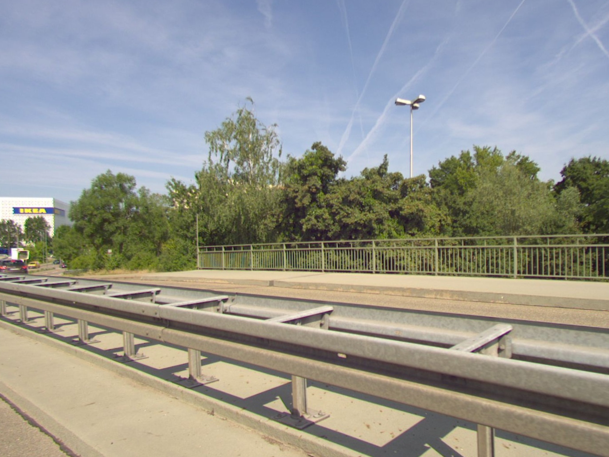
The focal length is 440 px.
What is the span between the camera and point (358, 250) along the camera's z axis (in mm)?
17503

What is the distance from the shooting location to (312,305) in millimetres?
10299

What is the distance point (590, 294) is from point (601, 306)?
0.55m

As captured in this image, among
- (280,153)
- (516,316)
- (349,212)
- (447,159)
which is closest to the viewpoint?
(516,316)

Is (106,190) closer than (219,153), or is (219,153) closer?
(219,153)

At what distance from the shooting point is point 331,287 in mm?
13280

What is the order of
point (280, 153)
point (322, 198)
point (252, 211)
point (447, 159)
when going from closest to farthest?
point (322, 198), point (252, 211), point (280, 153), point (447, 159)

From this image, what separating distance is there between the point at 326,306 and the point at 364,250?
7.17 metres

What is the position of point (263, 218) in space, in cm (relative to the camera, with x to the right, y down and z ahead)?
(-213, -49, 2360)

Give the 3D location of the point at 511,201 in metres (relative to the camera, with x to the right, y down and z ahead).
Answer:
(17.75, -2.28, 37.27)

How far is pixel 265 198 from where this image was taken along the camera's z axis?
22751 mm

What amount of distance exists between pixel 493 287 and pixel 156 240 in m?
41.3

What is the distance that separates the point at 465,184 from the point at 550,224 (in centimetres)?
2088

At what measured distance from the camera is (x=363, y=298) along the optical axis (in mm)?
11291

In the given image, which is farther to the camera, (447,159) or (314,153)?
(447,159)

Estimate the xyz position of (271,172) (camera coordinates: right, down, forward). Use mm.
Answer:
(-1716, -2897, 23832)

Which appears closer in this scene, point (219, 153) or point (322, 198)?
point (322, 198)

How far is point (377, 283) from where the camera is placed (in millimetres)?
12782

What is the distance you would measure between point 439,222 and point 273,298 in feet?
35.6

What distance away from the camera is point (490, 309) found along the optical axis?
28.7ft

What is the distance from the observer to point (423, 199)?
18277 mm

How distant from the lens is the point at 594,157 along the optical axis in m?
52.3

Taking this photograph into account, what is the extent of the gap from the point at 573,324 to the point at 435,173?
164 ft
